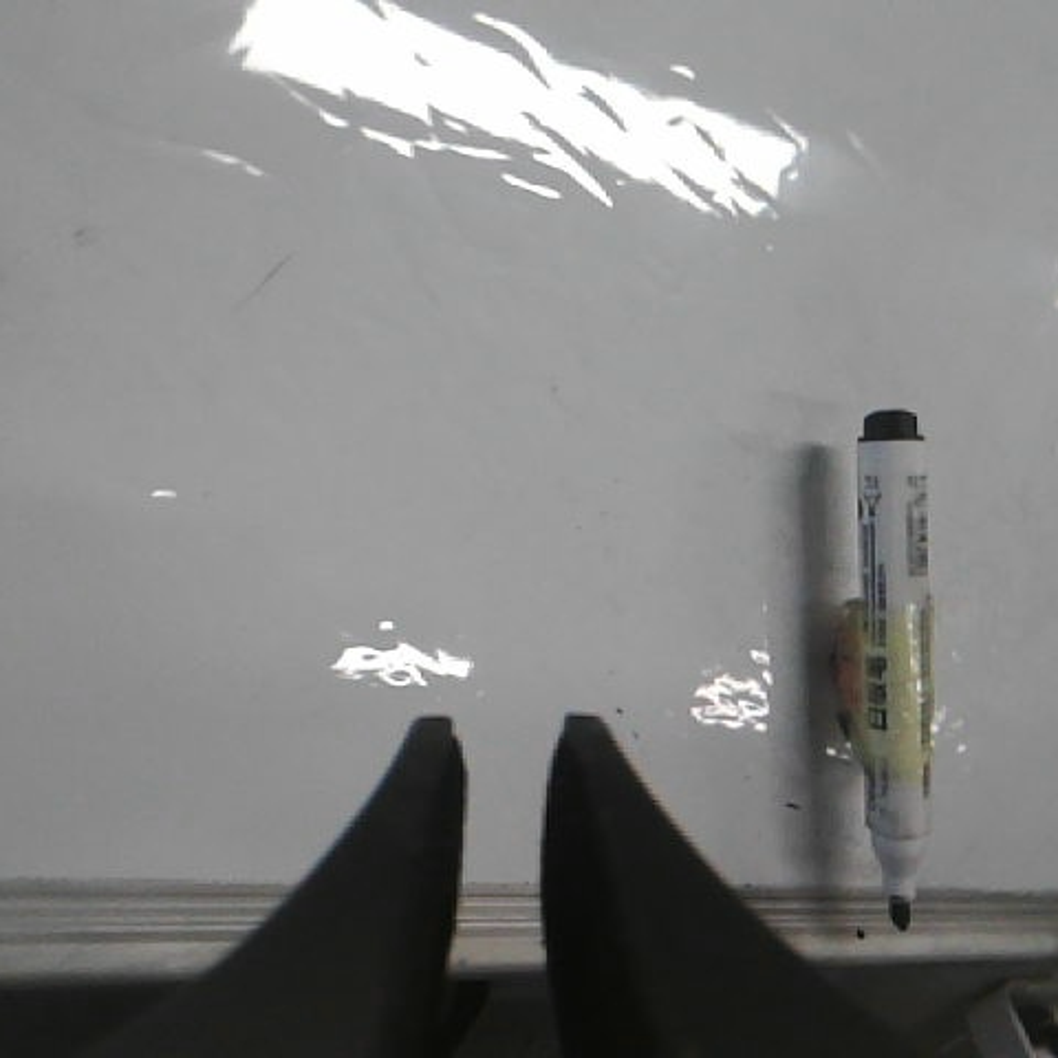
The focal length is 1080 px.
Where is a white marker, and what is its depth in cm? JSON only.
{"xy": [891, 728], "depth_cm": 26.9}
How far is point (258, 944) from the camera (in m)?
0.072
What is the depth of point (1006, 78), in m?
0.317
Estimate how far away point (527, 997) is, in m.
0.246
